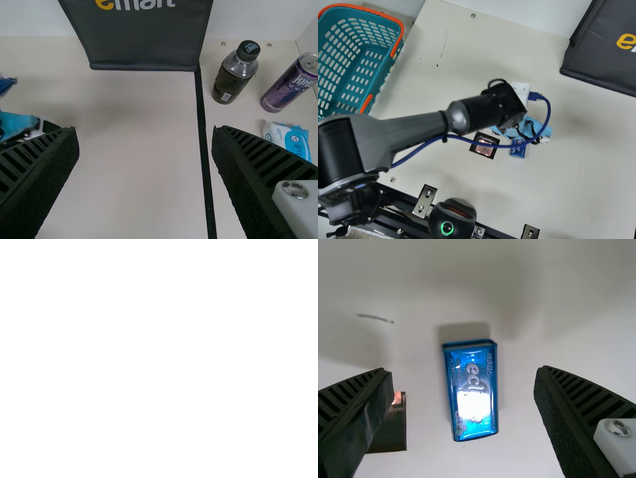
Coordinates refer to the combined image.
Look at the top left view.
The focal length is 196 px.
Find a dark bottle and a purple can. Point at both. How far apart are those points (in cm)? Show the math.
Dark bottle: at (236, 74), depth ≈ 39.8 cm
Purple can: at (292, 82), depth ≈ 39.2 cm
Difference in the image plane ≈ 11.6 cm
Depth difference = 39.8 − 39.2 = 0.6 cm
Total distance = √(difference in the image plane² + depth difference²) = √(11.6² + 0.6²) = 11.6 cm
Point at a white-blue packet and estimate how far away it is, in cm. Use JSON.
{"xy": [288, 139], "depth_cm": 40.4}
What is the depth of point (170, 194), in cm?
40.9
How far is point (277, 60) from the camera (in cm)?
56.7
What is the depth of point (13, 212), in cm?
5.9
